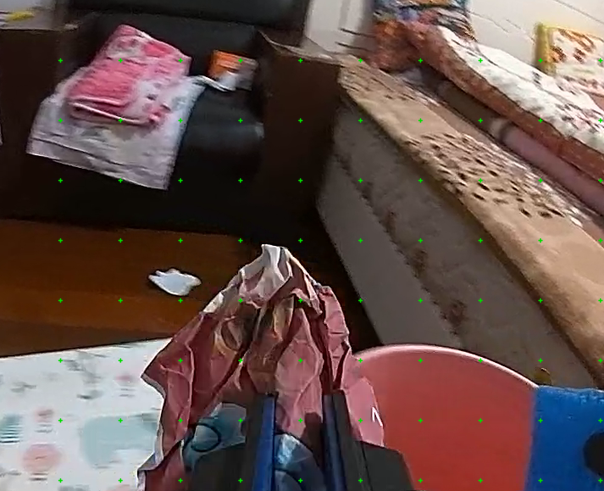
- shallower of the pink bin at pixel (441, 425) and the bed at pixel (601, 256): The pink bin.
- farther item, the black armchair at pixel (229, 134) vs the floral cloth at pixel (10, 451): The black armchair.
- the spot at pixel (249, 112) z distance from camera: 1383 mm.
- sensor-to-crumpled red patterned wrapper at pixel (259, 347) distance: 131 mm.
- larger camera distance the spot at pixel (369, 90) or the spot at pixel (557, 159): The spot at pixel (369, 90).
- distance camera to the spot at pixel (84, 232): 1360 mm.
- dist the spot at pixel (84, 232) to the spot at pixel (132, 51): 530 mm.
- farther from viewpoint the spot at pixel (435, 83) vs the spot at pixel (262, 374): The spot at pixel (435, 83).
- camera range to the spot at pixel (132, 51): 1372 mm.
